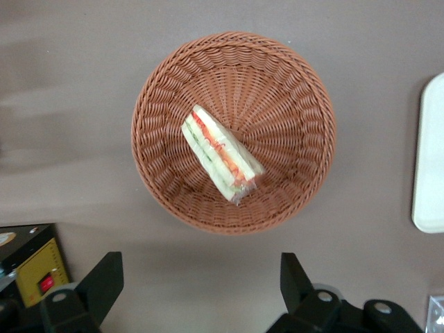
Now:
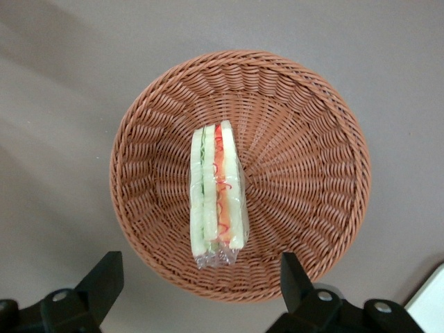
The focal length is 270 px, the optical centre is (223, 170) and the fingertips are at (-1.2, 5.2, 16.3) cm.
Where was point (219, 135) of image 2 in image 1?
[197, 118]
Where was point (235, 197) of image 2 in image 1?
[230, 148]
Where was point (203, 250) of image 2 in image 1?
[232, 193]
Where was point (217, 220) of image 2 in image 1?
[229, 169]
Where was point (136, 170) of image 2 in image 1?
[164, 178]
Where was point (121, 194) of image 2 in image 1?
[165, 199]
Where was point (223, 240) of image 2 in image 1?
[240, 179]
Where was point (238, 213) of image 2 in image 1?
[238, 156]
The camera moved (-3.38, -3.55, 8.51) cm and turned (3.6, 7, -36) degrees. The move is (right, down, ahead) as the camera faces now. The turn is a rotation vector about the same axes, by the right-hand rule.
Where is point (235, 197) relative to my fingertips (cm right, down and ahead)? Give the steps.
In image 1: (230, 148)
Lens distortion: small
Without the rotation = (230, 148) rotated by (-3.6, -7, 36) degrees = (206, 162)
Disparity in y = 162 - 197 = -35 px
Pixels from centre = 162 - 170 = -8 px
Depth = (focal length * move down - pixels from centre * move ahead) / disparity = (270 * (-3.55) - (-8) * 8.51) / (-35) = (-958.5 - (-68.08)) / (-35) = -890.42 / (-35) = 25.4 cm
Right of the camera = (x - centre x) * depth / focal length = (235 - 223) * 25.4 / 270 = 1.1 cm
Down from the camera = (y - centre y) * depth / focal length = (197 - 170) * 25.4 / 270 = 2.5 cm
From the fingertips = (right, down, depth) - fingertips = (1.1, 2.5, 25.4) - (-1.2, 5.2, 16.3) = (2.3, -2.7, 9.1) cm
Would closing now pinch that exact spot? no
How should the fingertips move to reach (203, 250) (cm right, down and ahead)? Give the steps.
In image 1: (232, 193)
Lens distortion: small
Without the rotation = (232, 193) rotated by (-3.6, -7, 36) degrees = (180, 200)
Disparity in y = 200 - 250 = -50 px
Pixels from centre = 200 - 170 = 30 px
Depth = (focal length * move down - pixels from centre * move ahead) / disparity = (270 * (-3.55) - 30 * 8.51) / (-50) = (-958.5 - 255.3) / (-50) = -1213.8 / (-50) = 24.3 cm
Right of the camera = (x - centre x) * depth / focal length = (203 - 223) * 24.3 / 270 = -1.8 cm
Down from the camera = (y - centre y) * depth / focal length = (250 - 170) * 24.3 / 270 = 7.2 cm
From the fingertips = (right, down, depth) - fingertips = (-1.8, 7.2, 24.3) - (-1.2, 5.2, 16.3) = (-0.6, 2.0, 8.0) cm
Would closing now pinch that exact spot? no
